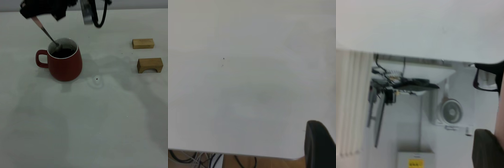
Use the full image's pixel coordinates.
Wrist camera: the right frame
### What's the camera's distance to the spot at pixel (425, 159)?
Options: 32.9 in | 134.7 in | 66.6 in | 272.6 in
134.7 in

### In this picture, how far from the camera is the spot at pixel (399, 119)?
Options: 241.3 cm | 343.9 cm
343.9 cm

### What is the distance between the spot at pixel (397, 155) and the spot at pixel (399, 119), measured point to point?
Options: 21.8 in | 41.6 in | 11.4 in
21.8 in

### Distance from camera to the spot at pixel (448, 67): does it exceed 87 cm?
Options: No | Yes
Yes

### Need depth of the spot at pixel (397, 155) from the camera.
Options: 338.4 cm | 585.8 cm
338.4 cm

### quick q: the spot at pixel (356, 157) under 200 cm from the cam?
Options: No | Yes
Yes

